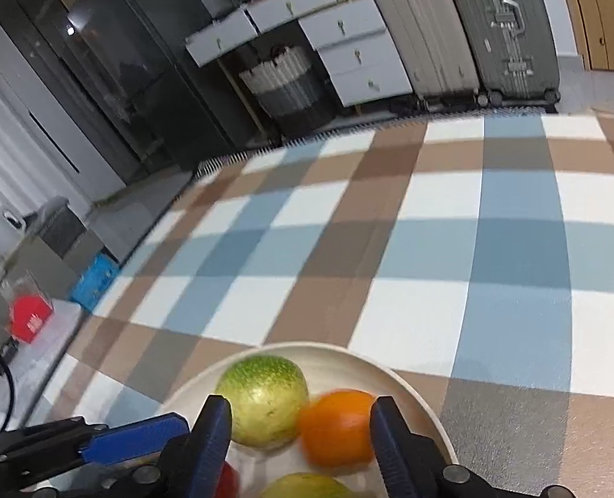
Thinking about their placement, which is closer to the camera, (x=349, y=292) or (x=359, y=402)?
(x=359, y=402)

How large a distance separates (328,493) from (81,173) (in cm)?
350.9

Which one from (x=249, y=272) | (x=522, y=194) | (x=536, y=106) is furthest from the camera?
(x=536, y=106)

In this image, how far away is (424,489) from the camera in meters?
0.067

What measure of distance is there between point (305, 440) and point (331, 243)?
0.586 ft

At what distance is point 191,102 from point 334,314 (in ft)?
6.509

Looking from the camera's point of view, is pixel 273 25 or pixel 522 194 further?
pixel 273 25

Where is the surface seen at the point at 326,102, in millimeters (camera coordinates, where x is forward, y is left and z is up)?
(1783, -101, 767)

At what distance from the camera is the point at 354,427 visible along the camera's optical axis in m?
0.134

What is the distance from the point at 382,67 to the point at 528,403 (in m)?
1.594

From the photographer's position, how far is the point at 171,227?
0.489 metres

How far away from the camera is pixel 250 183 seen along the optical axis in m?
0.471

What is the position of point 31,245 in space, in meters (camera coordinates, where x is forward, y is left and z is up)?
(1.090, 1.036, 0.070)

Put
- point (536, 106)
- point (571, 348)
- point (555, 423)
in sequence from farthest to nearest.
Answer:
point (536, 106) → point (571, 348) → point (555, 423)

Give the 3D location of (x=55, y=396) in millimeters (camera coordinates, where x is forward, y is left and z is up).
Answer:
(326, 299, -159)

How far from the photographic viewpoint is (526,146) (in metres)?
0.289

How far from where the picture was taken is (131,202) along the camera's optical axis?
2673mm

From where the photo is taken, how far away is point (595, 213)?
0.201 metres

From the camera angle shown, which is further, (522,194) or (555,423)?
(522,194)

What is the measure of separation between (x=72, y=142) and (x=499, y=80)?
3058mm

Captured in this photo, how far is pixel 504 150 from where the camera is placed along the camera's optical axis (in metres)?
0.297

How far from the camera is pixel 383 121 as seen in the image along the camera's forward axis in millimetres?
1598

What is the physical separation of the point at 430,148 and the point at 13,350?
1.144m
